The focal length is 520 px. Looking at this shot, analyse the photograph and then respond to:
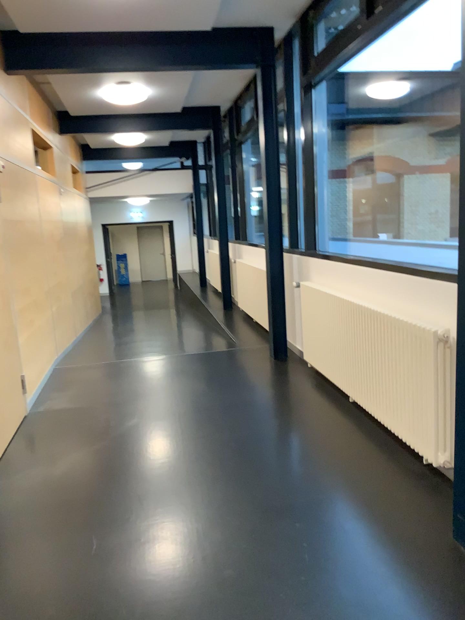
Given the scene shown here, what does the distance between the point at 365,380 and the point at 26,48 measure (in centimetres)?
370

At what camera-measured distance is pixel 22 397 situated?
13.1ft

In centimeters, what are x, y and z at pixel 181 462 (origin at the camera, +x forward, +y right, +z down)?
(312, -30, 97)

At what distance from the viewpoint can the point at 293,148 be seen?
16.4 ft

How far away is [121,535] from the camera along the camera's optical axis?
2.42m

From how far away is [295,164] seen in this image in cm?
500

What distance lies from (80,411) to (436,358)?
2.76m

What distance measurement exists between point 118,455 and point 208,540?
1122 mm

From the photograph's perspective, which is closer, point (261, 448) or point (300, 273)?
point (261, 448)

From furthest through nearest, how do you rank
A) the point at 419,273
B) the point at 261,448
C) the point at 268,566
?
the point at 261,448 → the point at 419,273 → the point at 268,566

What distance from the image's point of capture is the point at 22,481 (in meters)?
3.02

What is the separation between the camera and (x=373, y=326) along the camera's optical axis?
10.6ft

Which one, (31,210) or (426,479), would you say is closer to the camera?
(426,479)

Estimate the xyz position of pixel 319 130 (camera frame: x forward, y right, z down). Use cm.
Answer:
(482, 83, -161)

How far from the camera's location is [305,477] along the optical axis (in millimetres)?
2844

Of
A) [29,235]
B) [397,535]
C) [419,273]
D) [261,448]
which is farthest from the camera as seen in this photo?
[29,235]

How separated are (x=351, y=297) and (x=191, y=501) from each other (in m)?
1.75

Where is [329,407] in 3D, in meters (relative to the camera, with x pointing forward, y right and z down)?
(3.85, 0.73, 0.78)

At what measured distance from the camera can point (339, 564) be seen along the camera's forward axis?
212cm

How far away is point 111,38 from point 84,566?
12.8ft

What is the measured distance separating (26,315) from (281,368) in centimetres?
232

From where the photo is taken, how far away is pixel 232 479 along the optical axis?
288 cm

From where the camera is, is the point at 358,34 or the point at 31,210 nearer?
the point at 358,34
